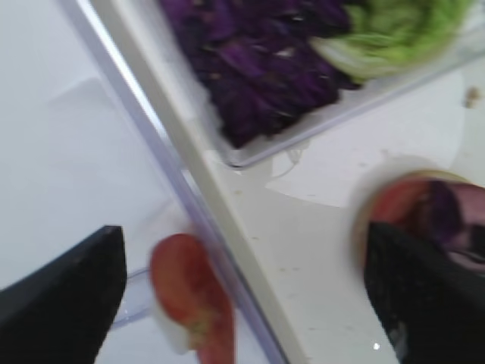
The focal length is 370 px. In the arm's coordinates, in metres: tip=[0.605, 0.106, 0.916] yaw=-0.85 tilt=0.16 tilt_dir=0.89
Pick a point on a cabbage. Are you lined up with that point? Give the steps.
Cabbage: at (396, 34)
Spot straight below the gripper: (248, 166)
Offset right in the picture ≈ 0.081 m
Offset up in the picture ≈ 0.079 m
Picture right, in the arm's axes = (cos(yaw), sin(yaw)) = (cos(-0.85), sin(-0.85)) = (0.660, -0.751)
Picture up, in the arm's axes = (-sin(yaw), cos(yaw)) = (0.751, 0.660)
Move = offset right * picture right + offset up * picture up = 0.081 * (0.660, -0.751) + 0.079 * (0.751, 0.660) = (0.113, -0.009) m
Goal = tip + move = (0.605, 0.106) + (0.113, -0.009) = (0.718, 0.097) m
Distance to move = sqrt(0.113^2 + (-0.009)^2) = 0.113 m
Lined up (within 0.02 m)? 0.113 >= 0.02, so no
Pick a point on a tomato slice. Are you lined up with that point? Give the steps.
Tomato slice: at (191, 295)
Spot straight below the gripper: (248, 166)
Offset right in the picture ≈ -0.033 m
Offset up in the picture ≈ -0.068 m
Picture right, in the arm's axes = (cos(yaw), sin(yaw)) = (cos(-0.85), sin(-0.85)) = (0.660, -0.751)
Picture up, in the arm's axes = (-sin(yaw), cos(yaw)) = (0.751, 0.660)
Move = offset right * picture right + offset up * picture up = -0.033 * (0.660, -0.751) + (-0.068) * (0.751, 0.660) = (-0.073, -0.020) m
Goal = tip + move = (0.605, 0.106) + (-0.073, -0.020) = (0.532, 0.086) m
Distance to move = sqrt((-0.073)^2 + (-0.020)^2) = 0.076 m
Lined up (within 0.02 m)? 0.076 >= 0.02, so no
